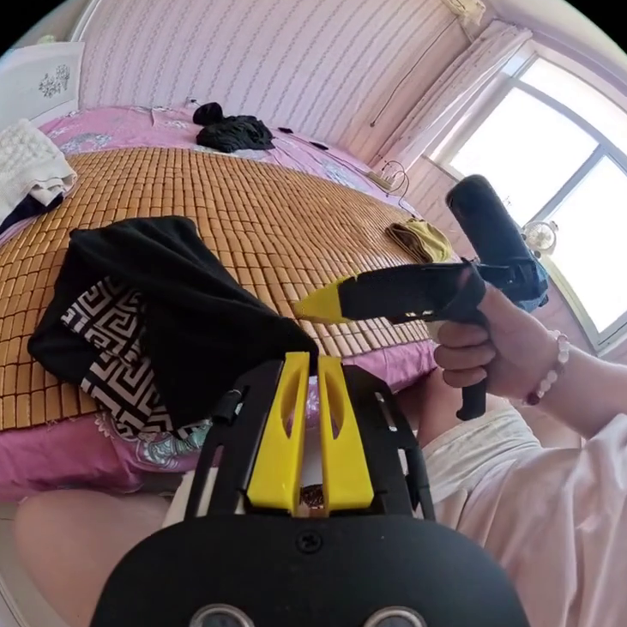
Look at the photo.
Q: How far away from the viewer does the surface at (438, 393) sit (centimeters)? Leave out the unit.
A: 43.2
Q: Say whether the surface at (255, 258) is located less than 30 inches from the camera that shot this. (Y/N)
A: Y
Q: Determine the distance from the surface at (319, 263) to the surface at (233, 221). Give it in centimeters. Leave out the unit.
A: 20.5
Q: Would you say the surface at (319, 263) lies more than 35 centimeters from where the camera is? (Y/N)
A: Y
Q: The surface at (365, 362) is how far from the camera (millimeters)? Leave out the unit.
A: 396
